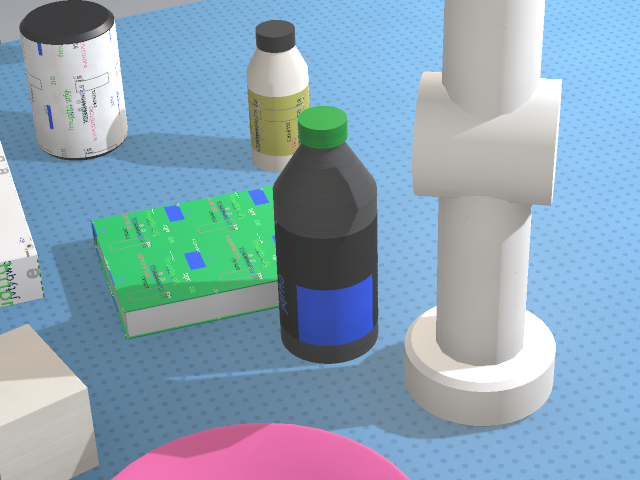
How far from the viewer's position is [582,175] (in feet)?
3.732

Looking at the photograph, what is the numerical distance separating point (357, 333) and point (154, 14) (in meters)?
0.562

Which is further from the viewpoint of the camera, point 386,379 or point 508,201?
point 386,379

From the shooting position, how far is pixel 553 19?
136.7 centimetres

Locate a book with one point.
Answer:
[190,261]

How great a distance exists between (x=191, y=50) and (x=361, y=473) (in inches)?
23.40

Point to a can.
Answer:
(74, 79)

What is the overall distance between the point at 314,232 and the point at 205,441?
0.468 ft

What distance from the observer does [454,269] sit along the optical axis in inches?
33.94

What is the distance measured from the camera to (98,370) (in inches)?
37.64

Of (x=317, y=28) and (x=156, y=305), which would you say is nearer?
(x=156, y=305)

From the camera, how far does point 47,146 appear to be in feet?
3.860

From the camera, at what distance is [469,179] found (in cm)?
81.2

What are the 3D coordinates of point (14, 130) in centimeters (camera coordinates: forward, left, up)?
(122.3, 25.5, 9.1)

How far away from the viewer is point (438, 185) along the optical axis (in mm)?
820

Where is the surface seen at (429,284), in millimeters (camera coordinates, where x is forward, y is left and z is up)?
(1024, -76, -31)

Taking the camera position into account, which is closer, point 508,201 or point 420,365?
point 508,201

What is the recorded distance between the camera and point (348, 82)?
1.276 meters

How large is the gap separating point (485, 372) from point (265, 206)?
0.831 ft
